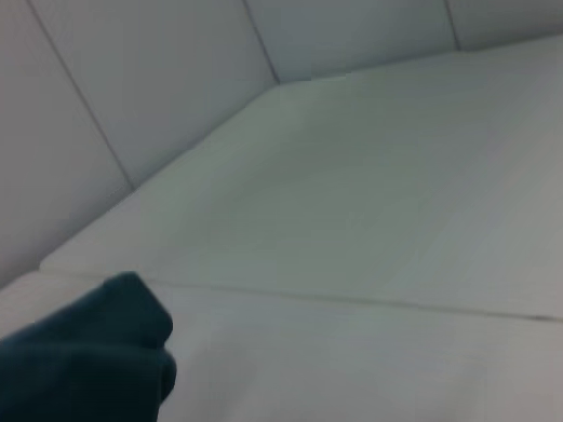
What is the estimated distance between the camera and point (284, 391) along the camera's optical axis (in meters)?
0.472

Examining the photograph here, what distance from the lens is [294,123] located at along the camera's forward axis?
3.368ft

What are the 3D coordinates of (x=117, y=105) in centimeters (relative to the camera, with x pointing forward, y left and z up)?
(104.5, 26.1, 16.9)

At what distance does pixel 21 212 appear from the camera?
94.8 centimetres

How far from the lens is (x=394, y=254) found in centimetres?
57.5

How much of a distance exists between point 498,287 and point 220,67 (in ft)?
2.697

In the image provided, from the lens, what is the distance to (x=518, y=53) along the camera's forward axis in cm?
90.4

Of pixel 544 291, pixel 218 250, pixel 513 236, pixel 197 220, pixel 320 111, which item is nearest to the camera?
pixel 544 291

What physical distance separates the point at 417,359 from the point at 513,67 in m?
0.549

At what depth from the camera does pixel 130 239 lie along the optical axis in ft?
2.848

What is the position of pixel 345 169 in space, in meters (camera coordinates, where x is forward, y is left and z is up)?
(0.785, -0.077, 0.049)

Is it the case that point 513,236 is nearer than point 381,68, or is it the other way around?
point 513,236

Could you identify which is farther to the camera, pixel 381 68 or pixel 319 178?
pixel 381 68

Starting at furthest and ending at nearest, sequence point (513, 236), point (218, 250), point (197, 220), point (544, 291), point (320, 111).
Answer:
point (320, 111) > point (197, 220) > point (218, 250) > point (513, 236) > point (544, 291)

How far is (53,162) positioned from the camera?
0.978 meters

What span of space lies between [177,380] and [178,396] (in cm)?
2.1

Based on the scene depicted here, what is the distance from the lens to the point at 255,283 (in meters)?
0.629

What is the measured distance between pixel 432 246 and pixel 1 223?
2.099 ft

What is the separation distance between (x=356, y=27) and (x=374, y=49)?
0.156 ft

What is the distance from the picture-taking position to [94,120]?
101.9cm

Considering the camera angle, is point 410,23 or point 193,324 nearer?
point 193,324

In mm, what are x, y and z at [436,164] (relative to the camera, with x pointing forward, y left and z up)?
(701, -165, 50)

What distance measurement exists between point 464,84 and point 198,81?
18.99 inches
